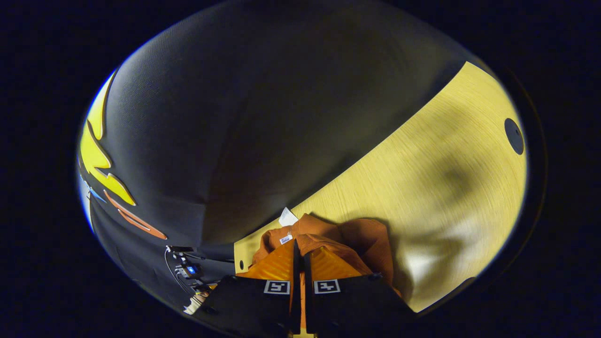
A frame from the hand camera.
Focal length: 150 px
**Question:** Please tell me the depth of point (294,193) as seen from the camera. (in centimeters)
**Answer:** 27.7 centimeters

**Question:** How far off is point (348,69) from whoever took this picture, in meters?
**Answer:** 0.095 meters

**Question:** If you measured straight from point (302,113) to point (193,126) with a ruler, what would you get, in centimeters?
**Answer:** 9.7 centimeters

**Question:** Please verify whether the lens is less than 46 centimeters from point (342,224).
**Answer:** yes

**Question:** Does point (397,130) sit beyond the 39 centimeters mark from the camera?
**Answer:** no

